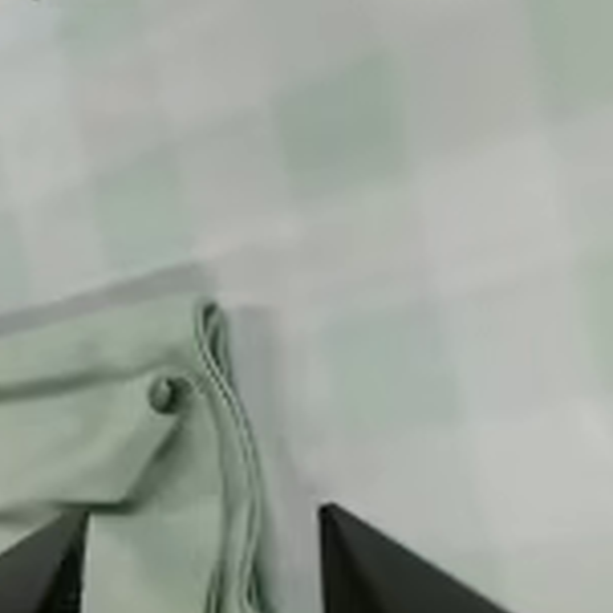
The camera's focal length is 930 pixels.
Along the camera's viewing axis, point (x=221, y=541) is 33 cm out.
The estimated distance from point (x=176, y=79) to point (x=172, y=363) is 10 cm.
From the camera's viewpoint, the farther of point (x=477, y=602) and point (x=209, y=160) is point (x=209, y=160).
From where the picture was taken, point (x=172, y=363) is about 33 cm away.
Point (x=412, y=493) appears at a camera distance of 29 cm.
Along the camera's viewing axis, point (x=318, y=144) is 30 cm out.
